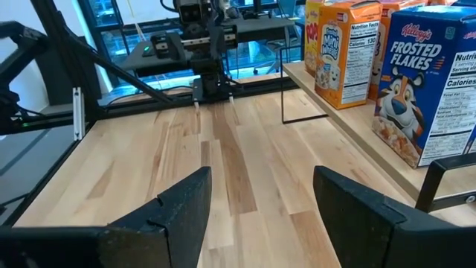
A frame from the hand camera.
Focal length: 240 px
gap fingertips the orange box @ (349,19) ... 233 mm
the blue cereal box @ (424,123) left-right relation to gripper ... Right
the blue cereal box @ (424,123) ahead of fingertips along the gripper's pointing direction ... 87 mm
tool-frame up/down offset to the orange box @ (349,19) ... Up by 80 mm
